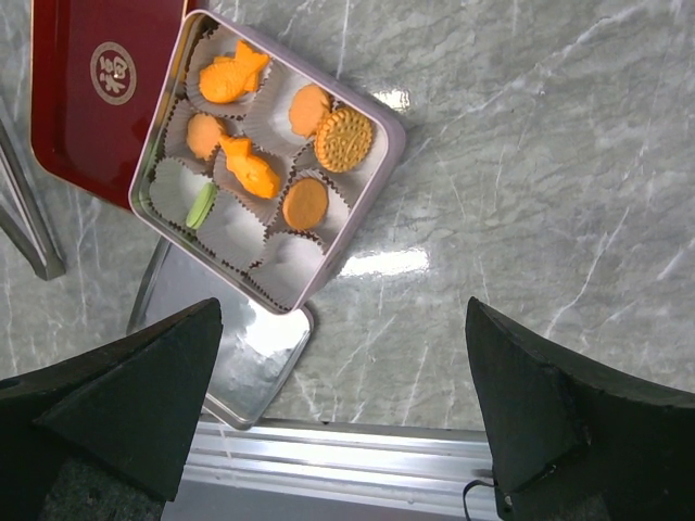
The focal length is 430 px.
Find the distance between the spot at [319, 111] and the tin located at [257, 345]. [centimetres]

24.8 cm

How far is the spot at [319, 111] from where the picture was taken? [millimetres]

324 mm

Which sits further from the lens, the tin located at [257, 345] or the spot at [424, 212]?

The tin located at [257, 345]

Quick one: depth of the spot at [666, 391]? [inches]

2.9 in

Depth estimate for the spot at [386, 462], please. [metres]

0.435 m

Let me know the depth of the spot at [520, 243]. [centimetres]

33.3 cm

